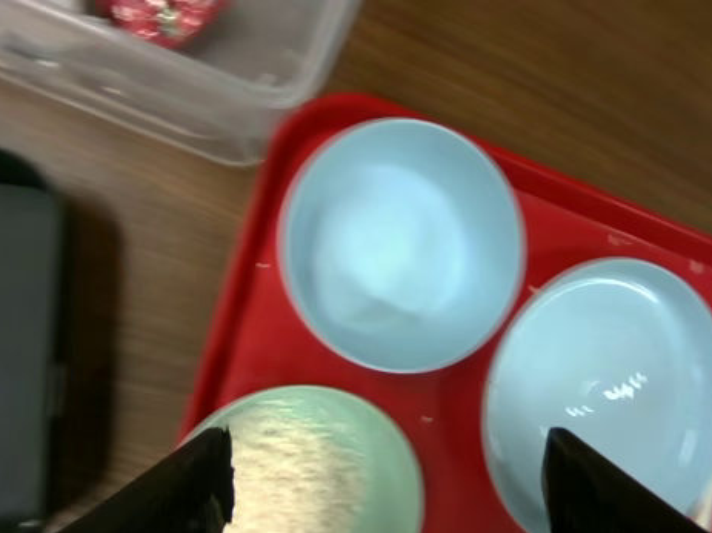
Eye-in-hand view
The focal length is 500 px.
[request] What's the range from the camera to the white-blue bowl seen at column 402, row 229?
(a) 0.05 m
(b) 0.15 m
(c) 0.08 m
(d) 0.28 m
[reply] (d)
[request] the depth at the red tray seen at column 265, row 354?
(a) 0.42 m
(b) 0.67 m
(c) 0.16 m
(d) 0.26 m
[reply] (d)
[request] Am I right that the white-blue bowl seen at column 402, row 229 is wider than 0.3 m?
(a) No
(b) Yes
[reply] (a)
